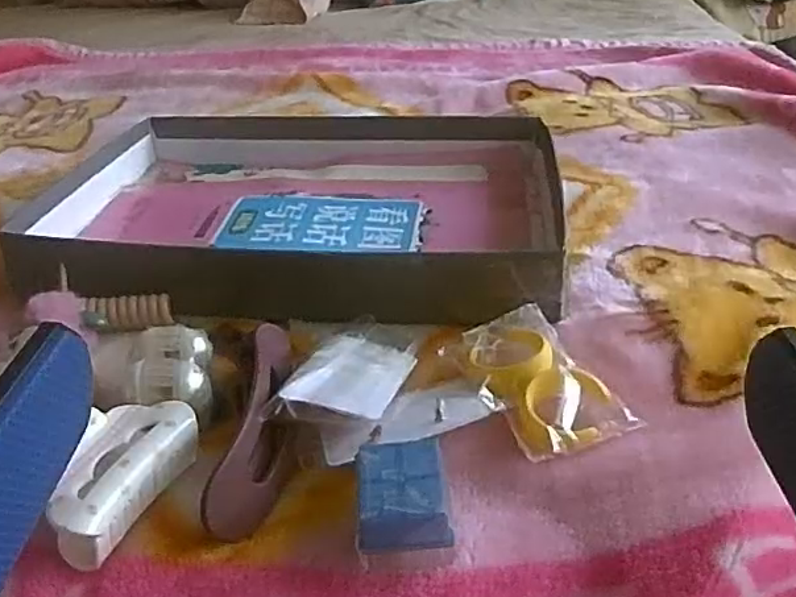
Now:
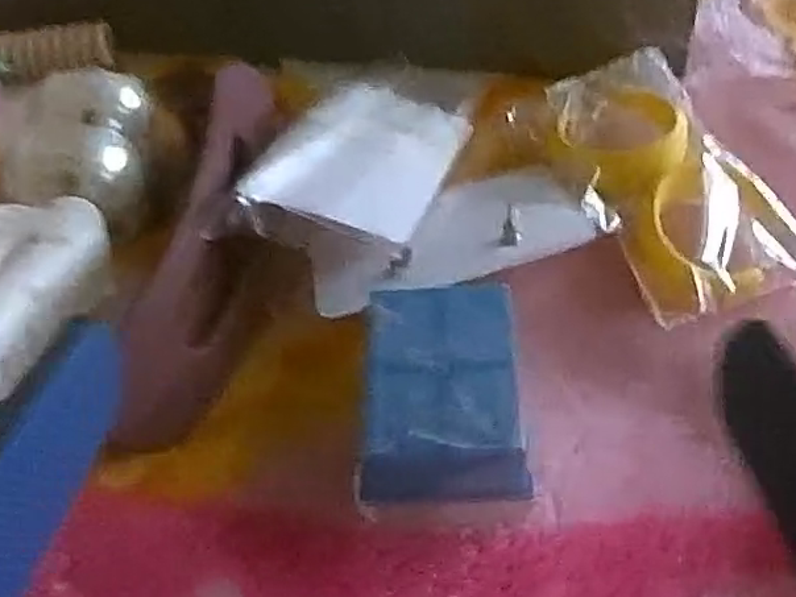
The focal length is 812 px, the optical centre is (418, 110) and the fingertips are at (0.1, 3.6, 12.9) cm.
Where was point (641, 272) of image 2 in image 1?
[519, 433]
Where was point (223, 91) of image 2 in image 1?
[261, 342]
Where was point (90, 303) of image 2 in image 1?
[189, 461]
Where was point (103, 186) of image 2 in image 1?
[190, 395]
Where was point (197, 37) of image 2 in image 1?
[226, 304]
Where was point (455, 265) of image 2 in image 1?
[407, 433]
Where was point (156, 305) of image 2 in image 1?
[233, 460]
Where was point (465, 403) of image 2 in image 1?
[414, 494]
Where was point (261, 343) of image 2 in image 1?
[295, 483]
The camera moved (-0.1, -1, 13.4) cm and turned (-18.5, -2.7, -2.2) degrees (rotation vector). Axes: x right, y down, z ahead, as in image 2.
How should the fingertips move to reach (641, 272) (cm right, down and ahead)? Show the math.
In image 1: (519, 433)
Lens distortion: too large to triangulate
Estimated depth ≈ 17.6 cm
Right of the camera ≈ 5.0 cm
Down from the camera ≈ 3.7 cm
Offset = (right, down, depth) - fingertips = (5.0, 3.7, 17.6) - (0.1, 3.6, 12.9) = (4.9, 0.1, 4.7) cm
Between the fingers? no
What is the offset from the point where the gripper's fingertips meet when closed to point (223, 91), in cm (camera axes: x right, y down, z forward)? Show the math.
In image 1: (261, 342)
Lens distortion: too large to triangulate
Estimated depth ≈ 20.1 cm
Right of the camera = (x - centre x) × depth / focal length = (223 - 418) × 20.1 / 812 = -4.8 cm
Down from the camera = (y - centre y) × depth / focal length = (91 - 110) × 20.1 / 812 = -0.5 cm
Offset = (right, down, depth) - fingertips = (-4.8, -0.5, 20.1) - (0.1, 3.6, 12.9) = (-4.9, -4.1, 7.2) cm
Between the fingers? no
